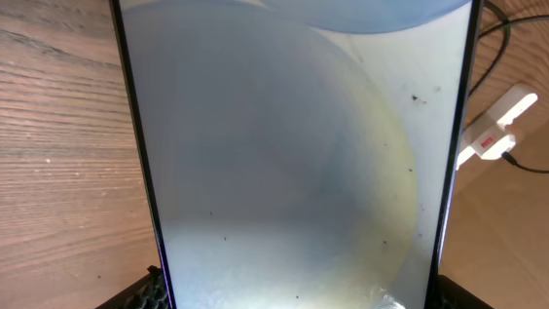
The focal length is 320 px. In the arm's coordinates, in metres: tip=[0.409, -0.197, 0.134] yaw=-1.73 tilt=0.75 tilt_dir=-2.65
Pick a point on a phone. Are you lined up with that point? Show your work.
Phone: pixel (298, 94)
Going straight down, the gripper lands at: (301, 288)
Offset right in the image ≈ 0.016 m
Offset up in the image ≈ 0.044 m
Image right, in the arm's axes = (cos(yaw), sin(yaw)) = (cos(-1.73), sin(-1.73)) = (-0.159, -0.987)
Image up, in the arm's axes = (-sin(yaw), cos(yaw)) = (0.987, -0.159)
Move = offset right · image right + offset up · image up = 0.016 · (-0.159, -0.987) + 0.044 · (0.987, -0.159) = (0.041, -0.023) m
New position = tip + move = (0.409, -0.197) + (0.041, -0.023) = (0.450, -0.220) m
Distance to move = √(0.041² + (-0.023)²) = 0.047 m
Lined up (within 0.02 m)? 0.047 ≥ 0.02, so no
